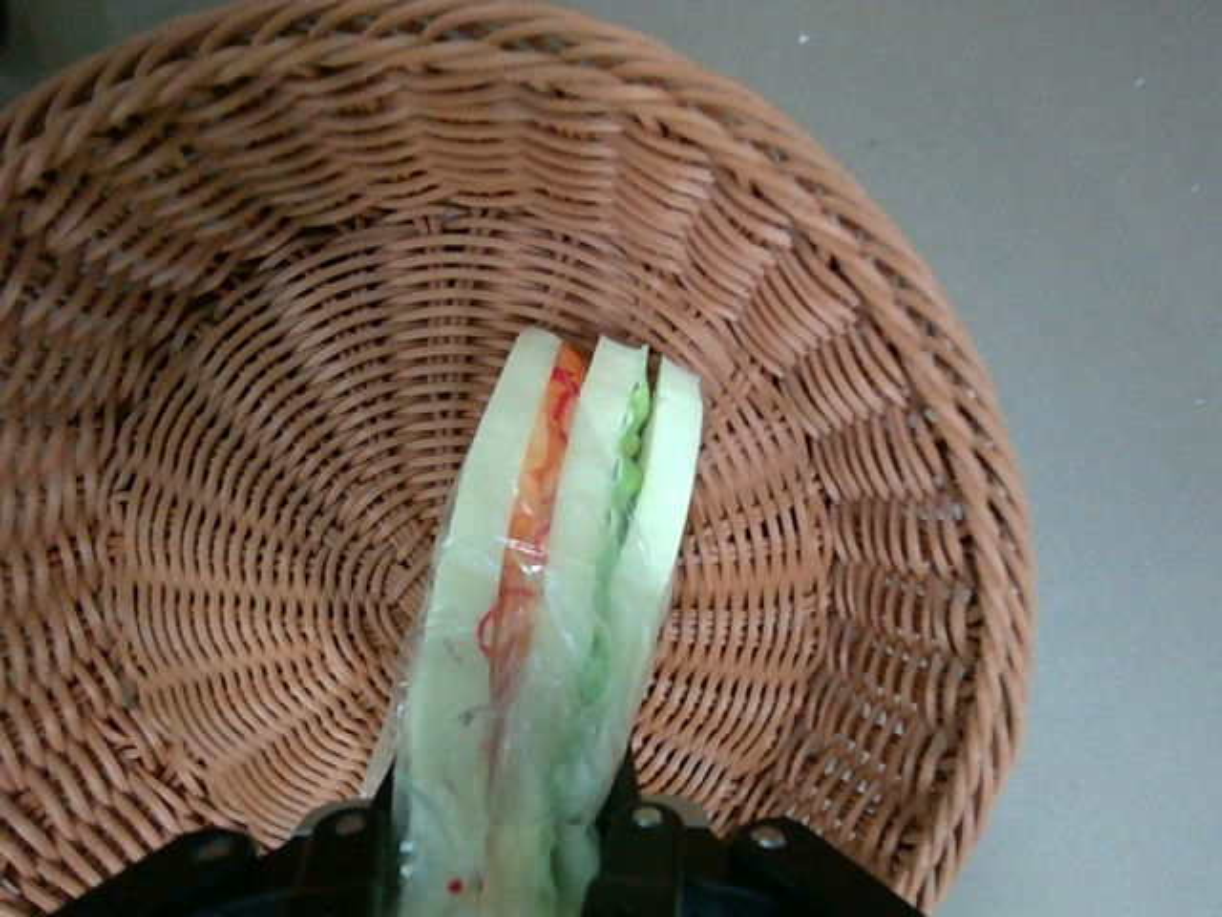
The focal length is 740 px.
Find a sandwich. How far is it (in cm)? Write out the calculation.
Location: (552, 629)
Edge pixels: (426, 609), (651, 661)
Span in pixels = √((651 − 426)² + (661 − 609)²) = 231 px
Real span ≈ 4.4 cm
Depth = focal length × real span / span in pixels = 740 × 4.4 / 231 = 14.1 cm
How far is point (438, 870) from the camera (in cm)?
12.4
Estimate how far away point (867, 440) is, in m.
0.189
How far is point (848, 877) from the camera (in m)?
0.097
